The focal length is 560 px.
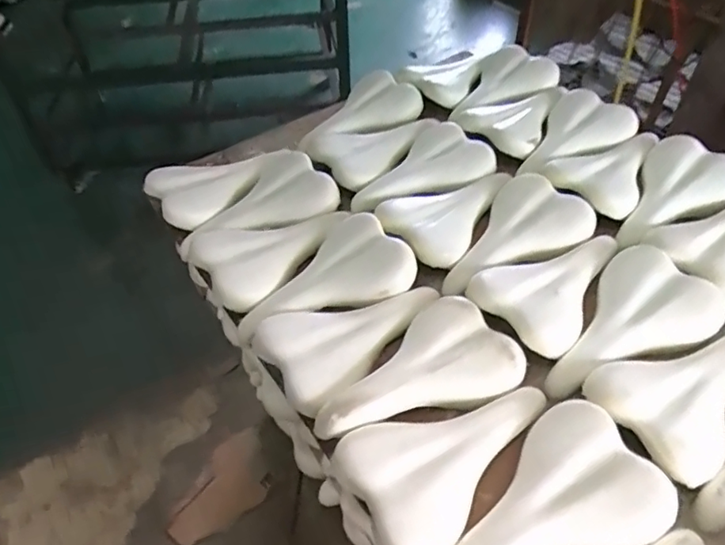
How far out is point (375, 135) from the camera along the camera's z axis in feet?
3.417

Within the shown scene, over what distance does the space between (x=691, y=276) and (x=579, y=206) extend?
0.188m

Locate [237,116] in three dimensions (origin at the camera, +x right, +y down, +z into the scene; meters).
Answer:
(-0.535, -0.666, 2.386)

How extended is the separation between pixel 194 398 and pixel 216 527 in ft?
1.702

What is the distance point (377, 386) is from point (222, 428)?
3.428ft

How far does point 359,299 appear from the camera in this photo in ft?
2.507

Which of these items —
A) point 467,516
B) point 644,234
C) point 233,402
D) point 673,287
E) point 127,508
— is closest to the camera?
point 467,516

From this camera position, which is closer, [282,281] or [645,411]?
[645,411]

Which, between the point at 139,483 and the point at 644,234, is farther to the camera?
the point at 139,483

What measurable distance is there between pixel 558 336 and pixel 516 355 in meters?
0.080

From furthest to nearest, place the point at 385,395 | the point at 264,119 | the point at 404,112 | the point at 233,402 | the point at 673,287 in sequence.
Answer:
the point at 264,119
the point at 233,402
the point at 404,112
the point at 673,287
the point at 385,395

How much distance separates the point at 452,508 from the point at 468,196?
1.676ft

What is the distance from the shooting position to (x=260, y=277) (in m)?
0.782

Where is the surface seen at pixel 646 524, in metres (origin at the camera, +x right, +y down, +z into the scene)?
(0.280, 0.248, 0.552)

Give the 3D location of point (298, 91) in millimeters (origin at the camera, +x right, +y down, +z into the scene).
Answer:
(-320, -907, 2807)

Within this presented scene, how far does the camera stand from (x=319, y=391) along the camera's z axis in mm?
661

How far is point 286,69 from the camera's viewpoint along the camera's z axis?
7.592 feet

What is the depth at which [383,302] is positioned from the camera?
762 mm

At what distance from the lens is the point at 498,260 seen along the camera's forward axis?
0.817 m

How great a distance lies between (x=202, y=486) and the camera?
1.483m

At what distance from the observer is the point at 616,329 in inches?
28.37

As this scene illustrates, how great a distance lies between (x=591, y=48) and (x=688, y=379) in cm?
218.9

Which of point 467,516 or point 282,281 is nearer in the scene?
point 467,516
